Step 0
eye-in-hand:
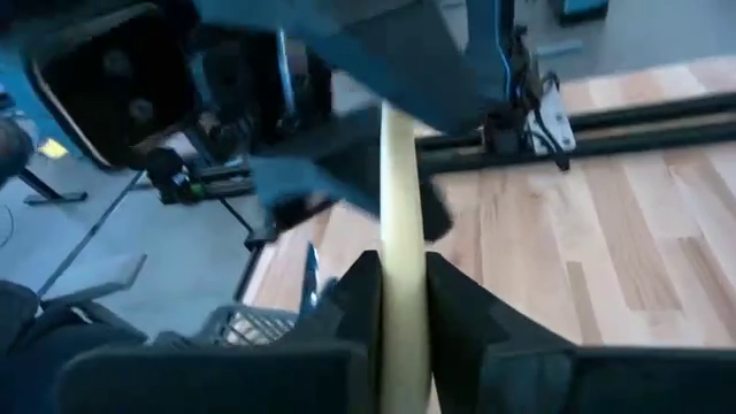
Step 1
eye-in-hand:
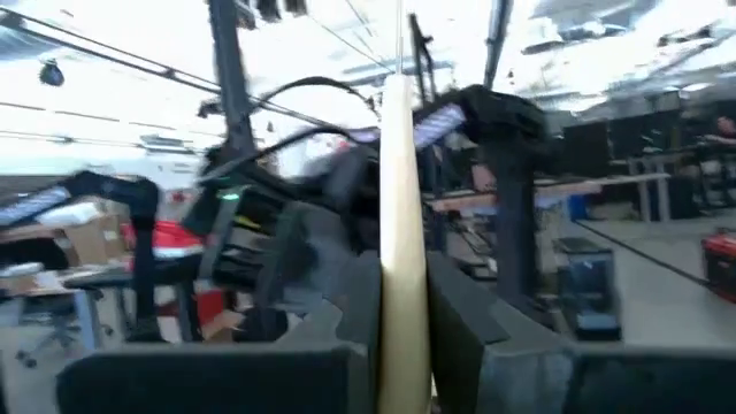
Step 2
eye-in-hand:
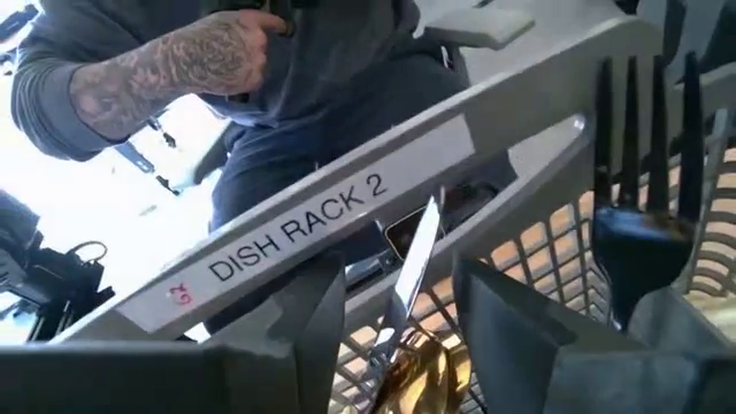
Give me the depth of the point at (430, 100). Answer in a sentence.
The point at (430, 100) sits about 0.635 m away.

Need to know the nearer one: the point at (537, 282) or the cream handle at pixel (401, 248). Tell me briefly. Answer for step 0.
The cream handle at pixel (401, 248), I think.

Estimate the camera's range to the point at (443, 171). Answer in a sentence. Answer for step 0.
It's 0.546 m away.

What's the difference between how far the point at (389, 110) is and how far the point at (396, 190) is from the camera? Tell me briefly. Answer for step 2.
By about 0.543 m.

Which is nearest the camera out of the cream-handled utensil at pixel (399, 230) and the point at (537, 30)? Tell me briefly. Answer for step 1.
Looks like the cream-handled utensil at pixel (399, 230).

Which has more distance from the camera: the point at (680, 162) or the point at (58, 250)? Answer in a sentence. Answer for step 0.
That's the point at (58, 250).

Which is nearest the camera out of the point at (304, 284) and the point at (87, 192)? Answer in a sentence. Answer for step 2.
I'd say the point at (304, 284).

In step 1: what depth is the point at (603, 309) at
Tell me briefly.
About 2.106 m.

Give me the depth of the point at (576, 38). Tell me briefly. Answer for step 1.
Looks like 4.218 m.

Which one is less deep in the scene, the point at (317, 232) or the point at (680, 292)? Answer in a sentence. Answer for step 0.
That would be the point at (680, 292).

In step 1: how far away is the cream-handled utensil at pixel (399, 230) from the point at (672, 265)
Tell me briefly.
Roughly 3.857 m in a straight line.

